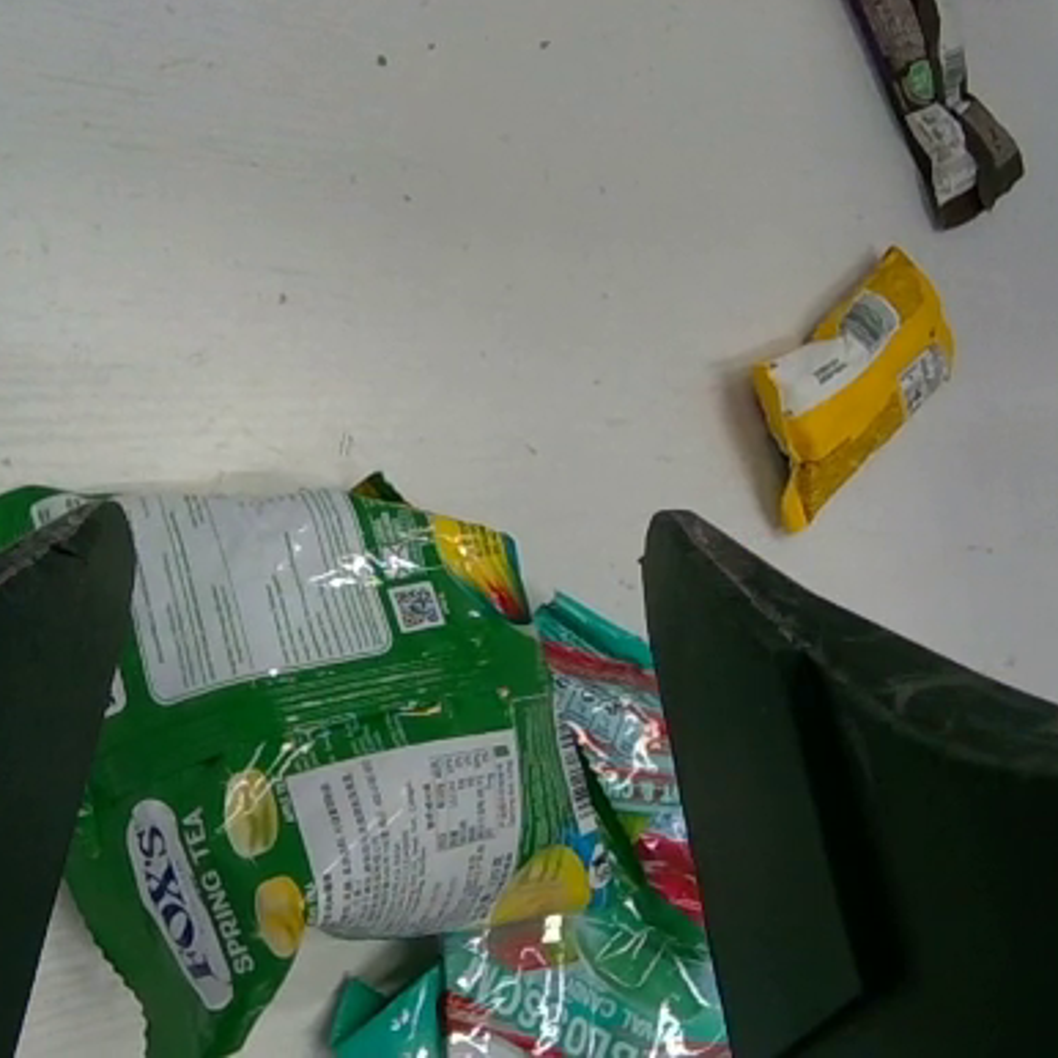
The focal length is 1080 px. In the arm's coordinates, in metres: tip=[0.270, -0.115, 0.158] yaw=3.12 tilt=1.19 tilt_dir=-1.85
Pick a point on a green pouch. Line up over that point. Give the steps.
Green pouch: pixel (302, 730)
Spot straight below the gripper: (90, 587)
Offset right in the image: about 0.035 m
Offset up in the image: about -0.032 m
Image right, in the arm's axes = (cos(yaw), sin(yaw)) = (cos(3.12), sin(3.12)) = (-1.000, 0.022)
Image up, in the arm's axes = (-sin(yaw), cos(yaw)) = (-0.022, -1.000)
Move = offset right * image right + offset up * image up = 0.035 * (-1.000, 0.022) + (-0.032) * (-0.022, -1.000) = (-0.034, 0.033) m
Target = tip + move = (0.270, -0.115) + (-0.034, 0.033) = (0.236, -0.082) m
Distance to move = sqrt((-0.034)^2 + 0.033^2) = 0.047 m
Lined up already (within 0.02 m)? 0.047 >= 0.02, so no
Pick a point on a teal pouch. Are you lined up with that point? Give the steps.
Teal pouch: pixel (620, 922)
Spot straight below the gripper: (90, 587)
Offset right in the image: about 0.153 m
Offset up in the image: about -0.091 m
Image right, in the arm's axes = (cos(yaw), sin(yaw)) = (cos(3.12), sin(3.12)) = (-1.000, 0.022)
Image up, in the arm's axes = (-sin(yaw), cos(yaw)) = (-0.022, -1.000)
Move = offset right * image right + offset up * image up = 0.153 * (-1.000, 0.022) + (-0.091) * (-0.022, -1.000) = (-0.151, 0.094) m
Target = tip + move = (0.270, -0.115) + (-0.151, 0.094) = (0.119, -0.021) m
Distance to move = sqrt((-0.151)^2 + 0.094^2) = 0.178 m
Lined up (within 0.02 m)? 0.178 >= 0.02, so no
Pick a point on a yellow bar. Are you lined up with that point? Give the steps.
Yellow bar: pixel (853, 379)
Spot straight below the gripper: (90, 587)
Offset right in the image: about 0.266 m
Offset up in the image: about 0.086 m
Image right, in the arm's axes = (cos(yaw), sin(yaw)) = (cos(3.12), sin(3.12)) = (-1.000, 0.022)
Image up, in the arm's axes = (-sin(yaw), cos(yaw)) = (-0.022, -1.000)
Move = offset right * image right + offset up * image up = 0.266 * (-1.000, 0.022) + 0.086 * (-0.022, -1.000) = (-0.268, -0.080) m
Target = tip + move = (0.270, -0.115) + (-0.268, -0.080) = (0.002, -0.195) m
Distance to move = sqrt((-0.268)^2 + (-0.080)^2) = 0.280 m
Lined up (within 0.02 m)? 0.280 >= 0.02, so no
